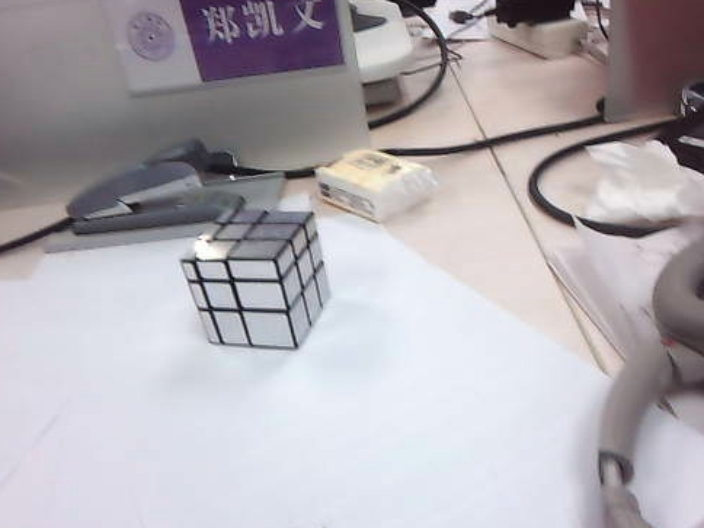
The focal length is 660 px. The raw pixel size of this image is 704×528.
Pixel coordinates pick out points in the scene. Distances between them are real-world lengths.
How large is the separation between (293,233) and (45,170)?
356mm

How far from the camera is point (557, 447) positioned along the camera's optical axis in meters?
0.28

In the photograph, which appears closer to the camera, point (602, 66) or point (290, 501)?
point (290, 501)

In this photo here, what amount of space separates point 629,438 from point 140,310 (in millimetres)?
305

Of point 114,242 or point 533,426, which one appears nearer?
point 533,426

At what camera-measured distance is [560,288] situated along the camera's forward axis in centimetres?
38.1

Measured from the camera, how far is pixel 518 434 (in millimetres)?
291

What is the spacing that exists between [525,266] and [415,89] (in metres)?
0.40

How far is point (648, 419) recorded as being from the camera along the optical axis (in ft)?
0.93

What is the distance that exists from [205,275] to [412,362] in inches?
4.74

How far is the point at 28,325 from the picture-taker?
43.8 cm

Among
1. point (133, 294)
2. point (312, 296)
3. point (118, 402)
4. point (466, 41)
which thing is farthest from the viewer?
point (466, 41)

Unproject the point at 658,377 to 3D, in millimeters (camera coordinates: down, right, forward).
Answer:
(48, 131, 279)

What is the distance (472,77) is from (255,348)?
1.652 feet

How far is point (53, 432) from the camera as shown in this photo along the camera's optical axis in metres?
0.34

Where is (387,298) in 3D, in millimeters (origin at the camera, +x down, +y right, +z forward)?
(21, 22, 399)

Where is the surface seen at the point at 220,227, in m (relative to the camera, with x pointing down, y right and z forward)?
(-0.021, -0.076, 0.384)

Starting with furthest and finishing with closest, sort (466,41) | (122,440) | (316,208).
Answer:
(466,41), (316,208), (122,440)

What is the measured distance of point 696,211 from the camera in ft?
1.32

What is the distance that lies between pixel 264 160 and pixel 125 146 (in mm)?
121

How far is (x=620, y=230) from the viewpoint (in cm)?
42.2

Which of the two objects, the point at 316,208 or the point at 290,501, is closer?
the point at 290,501

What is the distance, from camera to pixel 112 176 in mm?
528
